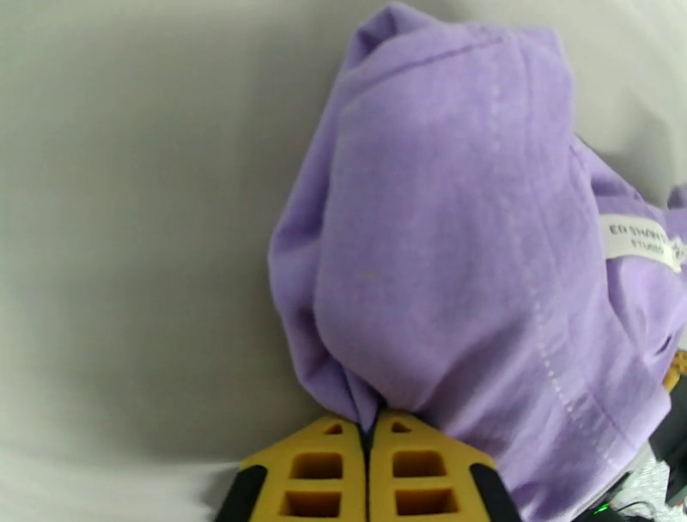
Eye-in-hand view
measured depth of the point at <440, 226>:
71 mm
nearer item, the point at <180, 374> vs the point at <589, 46>:
the point at <180, 374>
the point at <103, 488> distance from lens:
69 mm
the point at <403, 26> observed depth:
65 mm
distance from camera to the point at <457, 175>:
71 mm
the point at <288, 324> distance from lens:
74 mm
the point at <457, 175> / the point at <103, 488> distance:
132 mm
the point at <288, 324> → the point at <440, 226> length:
37 mm
